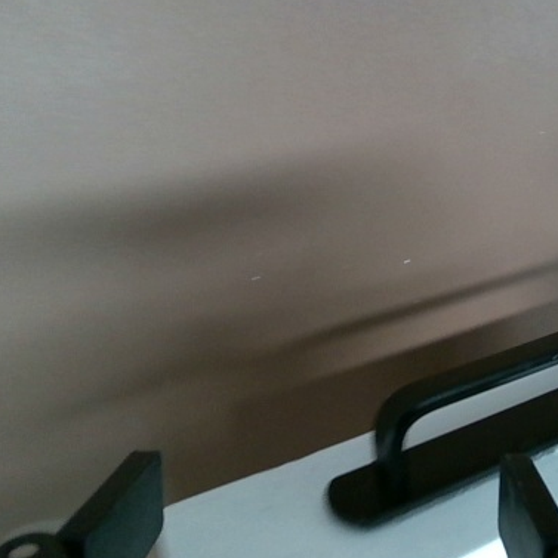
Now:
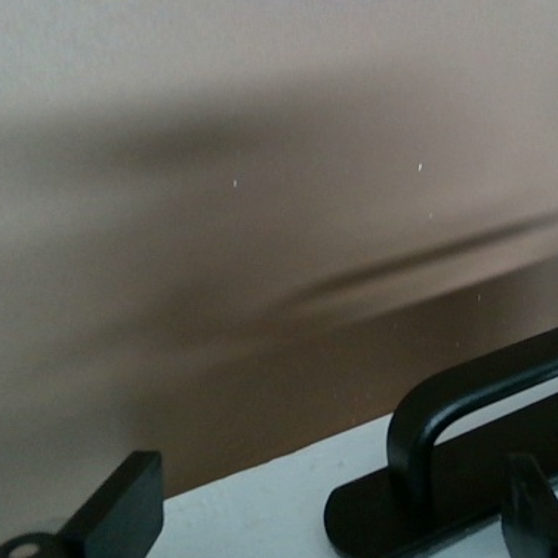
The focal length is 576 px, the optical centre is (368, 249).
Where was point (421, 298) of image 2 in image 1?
[408, 350]
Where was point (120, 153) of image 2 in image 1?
[142, 227]
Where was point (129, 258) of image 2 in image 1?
[147, 318]
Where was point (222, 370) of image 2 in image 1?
[228, 420]
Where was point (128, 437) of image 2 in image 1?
hidden
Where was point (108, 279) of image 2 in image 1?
[128, 337]
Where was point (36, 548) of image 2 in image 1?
on the gripper
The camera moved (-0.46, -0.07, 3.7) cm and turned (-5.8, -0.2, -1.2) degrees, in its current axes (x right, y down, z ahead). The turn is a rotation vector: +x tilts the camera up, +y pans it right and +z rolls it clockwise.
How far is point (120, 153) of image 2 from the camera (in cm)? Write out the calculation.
Same point in image 1: (142, 227)
Lens distortion: small
Without the rotation = (142, 227) rotated by (5.8, 0.2, 1.2) degrees = (143, 163)
Parallax in x = 143 - 120 = 23 px
Pixels from centre = 143 - 368 = -225 px
Depth = (focal length * move right - pixels from centre * move ahead) / parallax = (576 * (-0.46) - (-225) * 3.7) / 23 = (-264.96 - (-832.5)) / 23 = 567.54 / 23 = 24.7 cm
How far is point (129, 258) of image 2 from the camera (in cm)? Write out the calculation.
Same point in image 1: (147, 318)
Lens distortion: small
Without the rotation = (147, 318) rotated by (5.8, 0.2, 1.2) degrees = (150, 255)
Parallax in x = 150 - 129 = 21 px
Pixels from centre = 150 - 368 = -218 px
Depth = (focal length * move right - pixels from centre * move ahead) / parallax = (576 * (-0.46) - (-218) * 3.7) / 21 = (-264.96 - (-806.6)) / 21 = 541.64 / 21 = 25.8 cm
